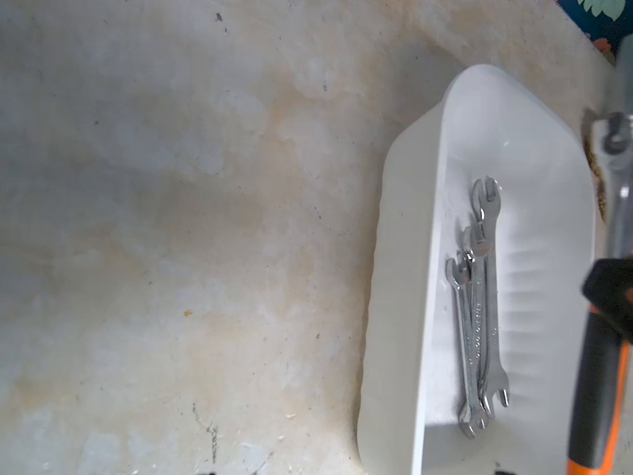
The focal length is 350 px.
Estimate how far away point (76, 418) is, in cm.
14.1
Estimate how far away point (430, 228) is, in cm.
16.8
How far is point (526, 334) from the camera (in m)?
0.271
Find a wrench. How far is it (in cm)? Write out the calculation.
Position in the image: (485, 197)
Edge pixels: (485, 178), (495, 392)
Size in pixels = sqrt((495 - 485)**2 + (392 - 178)**2) = 214 px
Real size ~ 15.6 cm
Distance from the camera = focal length * real size / size in pixels = 350 * 15.6 / 214 = 25.5 cm
